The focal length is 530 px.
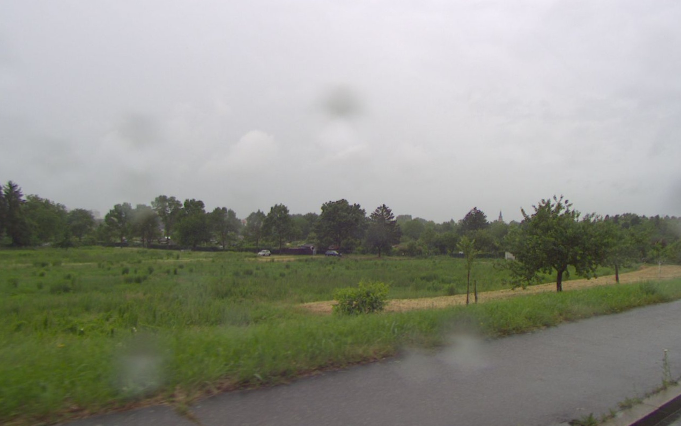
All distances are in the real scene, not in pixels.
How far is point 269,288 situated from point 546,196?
63.8 ft

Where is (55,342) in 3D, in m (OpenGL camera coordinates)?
(-9.68, -4.22, -17.46)

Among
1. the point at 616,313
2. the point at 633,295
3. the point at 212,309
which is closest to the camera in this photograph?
the point at 616,313

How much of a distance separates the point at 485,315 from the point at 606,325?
6.91ft

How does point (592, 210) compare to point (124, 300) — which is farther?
point (592, 210)

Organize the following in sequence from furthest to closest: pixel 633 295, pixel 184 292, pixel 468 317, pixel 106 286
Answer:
1. pixel 106 286
2. pixel 184 292
3. pixel 633 295
4. pixel 468 317

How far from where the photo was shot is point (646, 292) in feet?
37.8

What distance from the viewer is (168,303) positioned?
26.6 m

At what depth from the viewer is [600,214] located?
3501 centimetres

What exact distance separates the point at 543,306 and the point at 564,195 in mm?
29671

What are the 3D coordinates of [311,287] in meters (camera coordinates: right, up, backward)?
(-2.09, -5.14, -37.69)

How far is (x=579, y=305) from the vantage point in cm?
923

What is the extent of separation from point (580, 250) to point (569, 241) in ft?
5.03

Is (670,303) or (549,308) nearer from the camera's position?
(549,308)

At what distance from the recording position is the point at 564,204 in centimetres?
3641

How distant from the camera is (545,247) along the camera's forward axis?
112 feet

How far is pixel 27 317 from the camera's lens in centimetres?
2152

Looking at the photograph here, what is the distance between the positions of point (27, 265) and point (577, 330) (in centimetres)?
7654

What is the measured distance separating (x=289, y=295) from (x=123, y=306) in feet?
41.9

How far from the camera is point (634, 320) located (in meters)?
8.66

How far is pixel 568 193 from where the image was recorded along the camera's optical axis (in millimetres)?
35835

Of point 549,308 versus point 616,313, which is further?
point 616,313

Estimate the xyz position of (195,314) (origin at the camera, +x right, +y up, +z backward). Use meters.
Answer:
(-6.34, -4.26, -22.84)
